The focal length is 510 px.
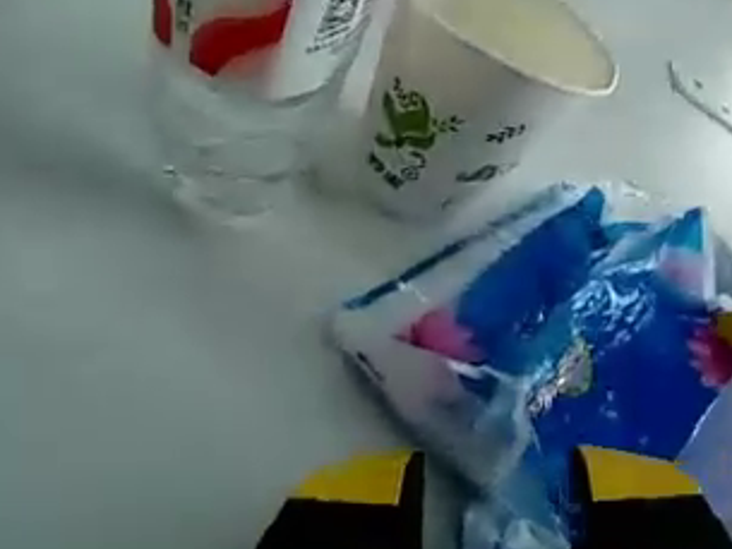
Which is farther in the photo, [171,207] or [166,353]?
[171,207]

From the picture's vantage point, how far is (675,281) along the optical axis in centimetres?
15.8

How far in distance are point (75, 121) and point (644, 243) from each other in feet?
0.716

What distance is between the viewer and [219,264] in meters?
0.158

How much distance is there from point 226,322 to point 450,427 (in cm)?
7.2

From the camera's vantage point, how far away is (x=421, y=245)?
0.600 feet

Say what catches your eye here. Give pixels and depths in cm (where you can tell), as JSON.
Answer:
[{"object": "blue snack packet", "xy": [567, 344], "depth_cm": 14.1}, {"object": "white table", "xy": [3, 332]}, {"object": "paper cup", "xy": [471, 104], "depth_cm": 13.0}]

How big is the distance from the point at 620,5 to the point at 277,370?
0.437 meters

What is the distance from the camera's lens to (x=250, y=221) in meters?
0.168

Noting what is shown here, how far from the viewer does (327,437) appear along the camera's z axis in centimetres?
14.2

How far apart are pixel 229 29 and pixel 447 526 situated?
0.140 meters

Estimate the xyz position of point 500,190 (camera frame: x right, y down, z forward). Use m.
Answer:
(0.056, -0.036, 0.207)

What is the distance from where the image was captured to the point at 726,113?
33.7 centimetres

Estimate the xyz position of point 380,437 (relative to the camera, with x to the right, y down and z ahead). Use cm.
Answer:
(0.3, 4.8, 14.5)

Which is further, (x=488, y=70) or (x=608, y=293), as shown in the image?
(x=608, y=293)

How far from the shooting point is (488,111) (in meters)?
0.131

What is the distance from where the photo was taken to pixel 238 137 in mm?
125

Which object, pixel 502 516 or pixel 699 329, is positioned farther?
pixel 699 329
